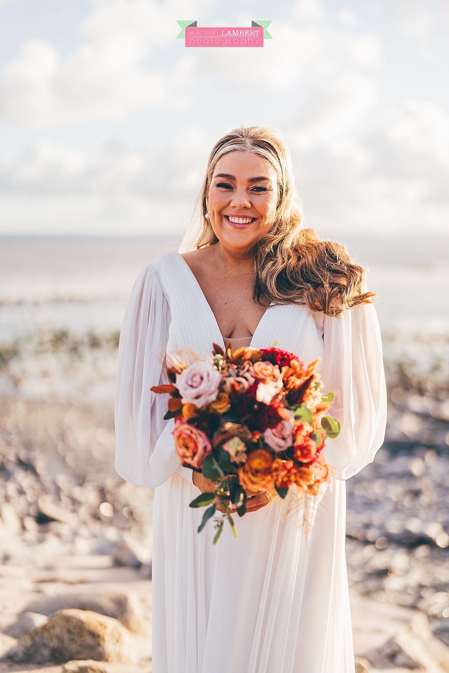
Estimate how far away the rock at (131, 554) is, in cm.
499.2
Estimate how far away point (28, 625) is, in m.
3.879
